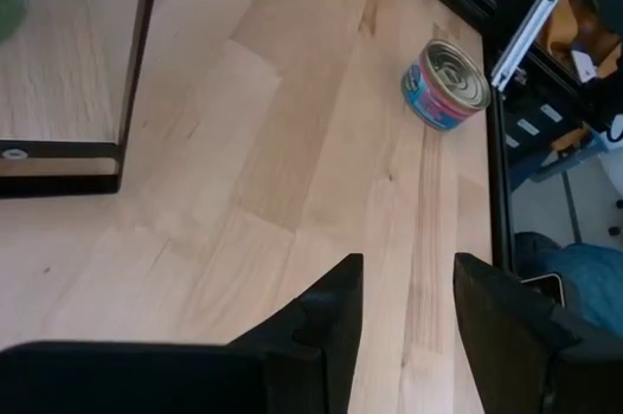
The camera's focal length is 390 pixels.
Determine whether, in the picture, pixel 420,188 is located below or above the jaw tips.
above
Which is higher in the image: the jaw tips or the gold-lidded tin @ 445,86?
the gold-lidded tin @ 445,86
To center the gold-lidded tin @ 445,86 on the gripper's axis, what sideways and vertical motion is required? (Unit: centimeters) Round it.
6 cm right, 4 cm up
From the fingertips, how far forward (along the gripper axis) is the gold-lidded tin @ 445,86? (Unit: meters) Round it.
0.27 m
